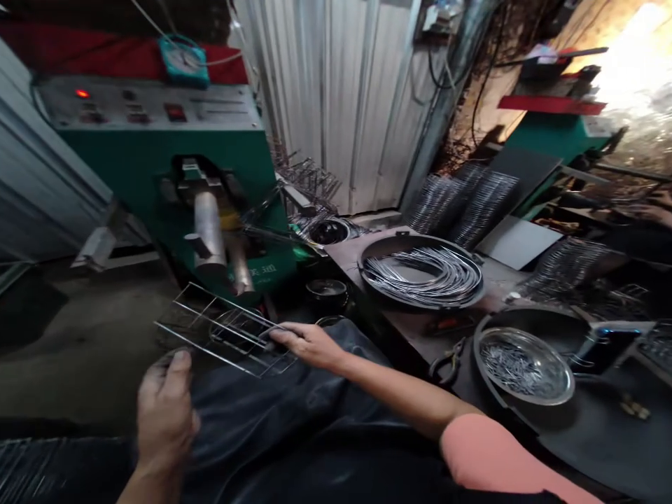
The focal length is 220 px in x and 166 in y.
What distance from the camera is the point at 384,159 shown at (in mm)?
1400

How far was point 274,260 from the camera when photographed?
93.3cm

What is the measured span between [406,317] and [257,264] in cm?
60.8

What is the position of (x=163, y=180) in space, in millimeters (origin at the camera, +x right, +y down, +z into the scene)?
(-376, -209, 534)

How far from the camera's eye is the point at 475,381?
477mm

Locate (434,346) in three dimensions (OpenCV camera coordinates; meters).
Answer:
(0.256, 0.327, 0.547)

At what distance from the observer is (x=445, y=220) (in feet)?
5.359

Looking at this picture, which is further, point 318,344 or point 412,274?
point 412,274

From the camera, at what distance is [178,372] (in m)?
0.269

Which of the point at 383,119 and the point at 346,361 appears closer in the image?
the point at 346,361

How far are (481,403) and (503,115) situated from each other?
8.849 ft

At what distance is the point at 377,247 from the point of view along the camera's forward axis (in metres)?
0.767

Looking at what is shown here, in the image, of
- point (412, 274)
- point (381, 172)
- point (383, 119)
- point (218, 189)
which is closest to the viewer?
point (218, 189)

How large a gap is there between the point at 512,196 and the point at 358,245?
1.157 meters

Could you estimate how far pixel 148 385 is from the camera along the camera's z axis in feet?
0.896

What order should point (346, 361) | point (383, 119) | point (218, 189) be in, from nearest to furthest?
1. point (346, 361)
2. point (218, 189)
3. point (383, 119)

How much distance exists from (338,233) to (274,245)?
0.496 meters

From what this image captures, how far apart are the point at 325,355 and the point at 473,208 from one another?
5.082 ft

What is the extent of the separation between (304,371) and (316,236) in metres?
1.069

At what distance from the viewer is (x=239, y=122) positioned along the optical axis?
0.520m

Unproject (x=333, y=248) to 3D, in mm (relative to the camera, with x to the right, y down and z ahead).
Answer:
(-9, -15, 875)

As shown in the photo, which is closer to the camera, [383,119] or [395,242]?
[395,242]

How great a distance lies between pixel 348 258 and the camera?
80.6 centimetres
